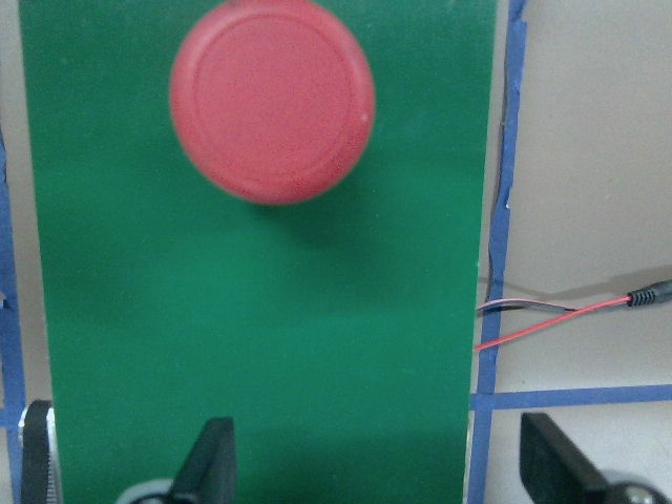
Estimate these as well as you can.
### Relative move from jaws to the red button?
Move 0.028 m to the left, 0.103 m up and 0.030 m back.

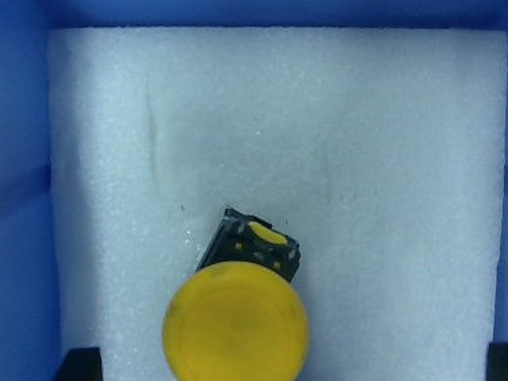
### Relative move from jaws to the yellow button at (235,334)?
Move 0.014 m to the left, 0.006 m up and 0.003 m forward.

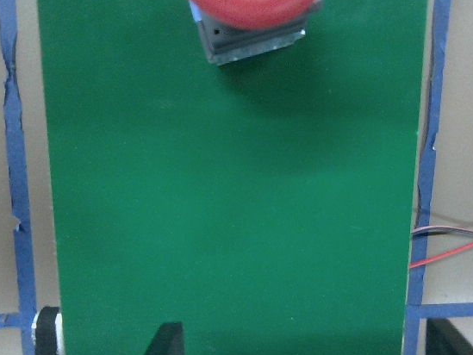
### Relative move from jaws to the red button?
Move 0.018 m to the left, 0.109 m up and 0.050 m back.

